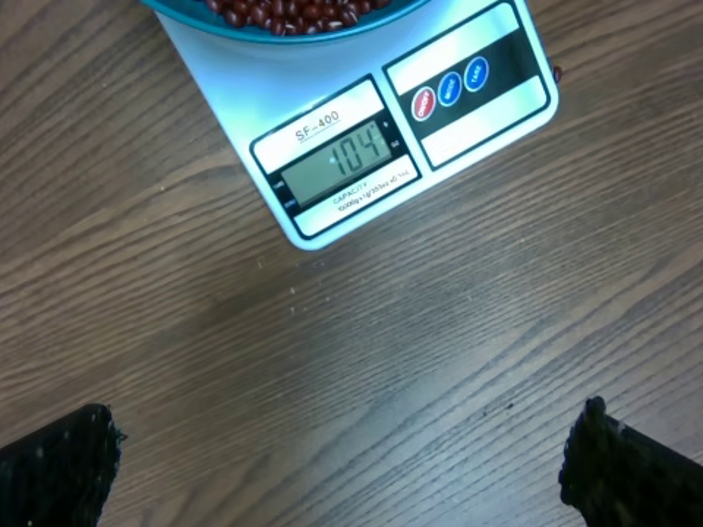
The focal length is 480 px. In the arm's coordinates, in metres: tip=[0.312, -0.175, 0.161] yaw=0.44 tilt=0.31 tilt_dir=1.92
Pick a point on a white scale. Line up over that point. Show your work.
White scale: pixel (391, 139)
Going straight down, the gripper lands at: (341, 281)
Gap right in the image ≈ 0.024 m
Gap up in the image ≈ 0.074 m
Image right, in the arm's axes = (cos(yaw), sin(yaw)) = (cos(0.44), sin(0.44)) = (0.905, 0.426)
Image up, in the arm's axes = (-sin(yaw), cos(yaw)) = (-0.426, 0.905)
Move = gap right × image right + gap up × image up = 0.024 × (0.905, 0.426) + 0.074 × (-0.426, 0.905) = (-0.010, 0.077) m
Goal = tip + move = (0.312, -0.175) + (-0.010, 0.077) = (0.302, -0.098) m
Length of the move = √((-0.010)² + 0.077²) = 0.078 m
Lined up already (within 0.02 m)? 0.078 ≥ 0.02, so no
